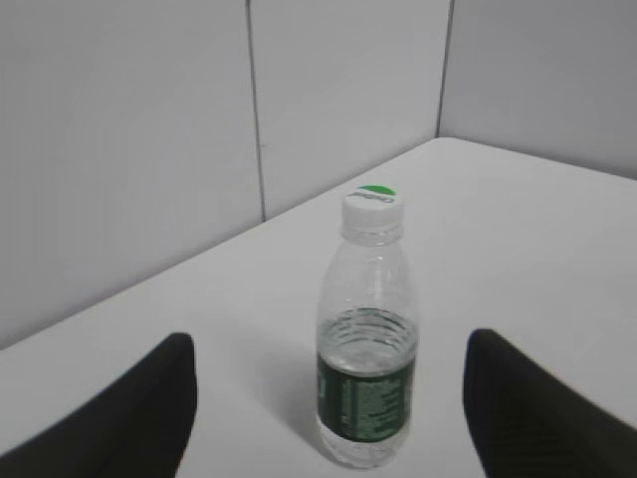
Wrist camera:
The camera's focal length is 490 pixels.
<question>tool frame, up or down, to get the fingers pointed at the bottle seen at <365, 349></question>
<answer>down</answer>
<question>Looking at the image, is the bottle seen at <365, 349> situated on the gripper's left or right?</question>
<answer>right</answer>
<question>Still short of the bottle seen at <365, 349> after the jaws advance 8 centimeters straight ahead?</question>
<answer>yes</answer>
